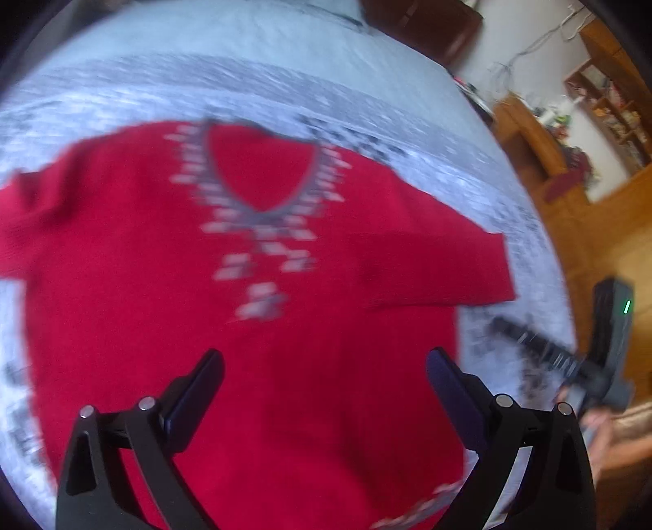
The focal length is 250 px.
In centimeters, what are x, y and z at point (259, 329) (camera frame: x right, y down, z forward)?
(-5.0, 4.0, 18.5)

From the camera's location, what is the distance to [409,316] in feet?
0.84

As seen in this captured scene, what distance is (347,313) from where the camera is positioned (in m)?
0.23

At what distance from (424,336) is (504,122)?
2219 millimetres

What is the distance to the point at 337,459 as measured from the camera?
0.17 metres

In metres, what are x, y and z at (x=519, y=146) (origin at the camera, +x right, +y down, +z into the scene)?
(1.632, -1.099, 1.408)

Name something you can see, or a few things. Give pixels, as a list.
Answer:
- furniture (530, 135)

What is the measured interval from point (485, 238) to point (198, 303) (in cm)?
44.8

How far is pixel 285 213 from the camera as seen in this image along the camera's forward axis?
0.800 ft

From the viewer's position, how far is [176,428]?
0.200ft

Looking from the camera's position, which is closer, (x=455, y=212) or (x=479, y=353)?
(x=479, y=353)

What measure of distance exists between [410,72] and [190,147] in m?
0.87

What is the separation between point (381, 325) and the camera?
236 millimetres

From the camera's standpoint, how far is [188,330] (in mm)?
161

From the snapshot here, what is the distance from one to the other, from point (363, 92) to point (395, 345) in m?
0.51

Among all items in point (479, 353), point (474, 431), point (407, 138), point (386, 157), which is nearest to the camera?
point (474, 431)

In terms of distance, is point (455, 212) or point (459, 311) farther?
point (455, 212)

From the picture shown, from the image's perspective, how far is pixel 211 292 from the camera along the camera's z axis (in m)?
0.18
